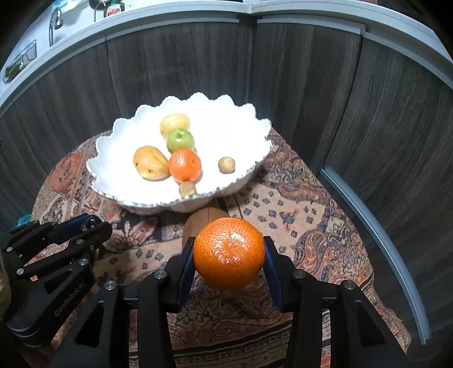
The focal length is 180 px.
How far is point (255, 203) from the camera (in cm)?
23.2
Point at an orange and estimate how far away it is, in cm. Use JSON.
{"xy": [228, 249], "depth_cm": 9.0}
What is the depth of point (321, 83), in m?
0.276
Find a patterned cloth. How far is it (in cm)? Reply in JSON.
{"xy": [230, 329], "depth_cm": 13.4}
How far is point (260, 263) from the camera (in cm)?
9.1
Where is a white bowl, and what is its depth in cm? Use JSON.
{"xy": [224, 128], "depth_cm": 31.3}
